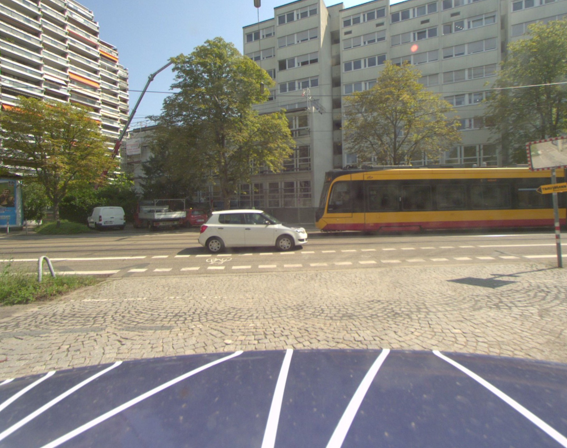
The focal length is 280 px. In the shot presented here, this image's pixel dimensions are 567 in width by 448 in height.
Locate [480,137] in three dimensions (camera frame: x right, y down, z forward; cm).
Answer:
(2140, -939, 2992)

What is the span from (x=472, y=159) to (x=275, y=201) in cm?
2493

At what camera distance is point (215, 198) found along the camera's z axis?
38197 millimetres

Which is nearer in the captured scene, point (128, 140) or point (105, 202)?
point (105, 202)

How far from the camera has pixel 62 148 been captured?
70.8 ft

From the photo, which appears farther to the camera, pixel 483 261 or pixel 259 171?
pixel 259 171

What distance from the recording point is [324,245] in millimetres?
12233

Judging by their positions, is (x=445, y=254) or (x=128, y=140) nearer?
(x=445, y=254)

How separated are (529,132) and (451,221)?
2005 cm

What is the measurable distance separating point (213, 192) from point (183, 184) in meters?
8.82

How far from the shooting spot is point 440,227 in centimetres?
1386

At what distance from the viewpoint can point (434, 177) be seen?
13782 millimetres

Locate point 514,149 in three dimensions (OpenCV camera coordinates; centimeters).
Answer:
(2196, -713, 2618)

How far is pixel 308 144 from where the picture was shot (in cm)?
2897

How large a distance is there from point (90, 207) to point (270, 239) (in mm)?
23906

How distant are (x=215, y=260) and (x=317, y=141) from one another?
2355cm

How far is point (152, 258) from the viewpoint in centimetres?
1010

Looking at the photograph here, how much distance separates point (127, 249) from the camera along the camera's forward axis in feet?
39.8

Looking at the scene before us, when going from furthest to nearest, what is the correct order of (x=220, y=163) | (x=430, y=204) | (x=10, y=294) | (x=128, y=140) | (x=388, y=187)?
(x=128, y=140), (x=220, y=163), (x=430, y=204), (x=388, y=187), (x=10, y=294)

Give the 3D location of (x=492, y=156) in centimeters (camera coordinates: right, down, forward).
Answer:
(2038, -656, 2693)

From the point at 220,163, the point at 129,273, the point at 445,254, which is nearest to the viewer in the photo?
the point at 129,273

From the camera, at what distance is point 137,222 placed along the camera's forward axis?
2217 cm

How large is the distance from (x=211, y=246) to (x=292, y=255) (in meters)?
2.81
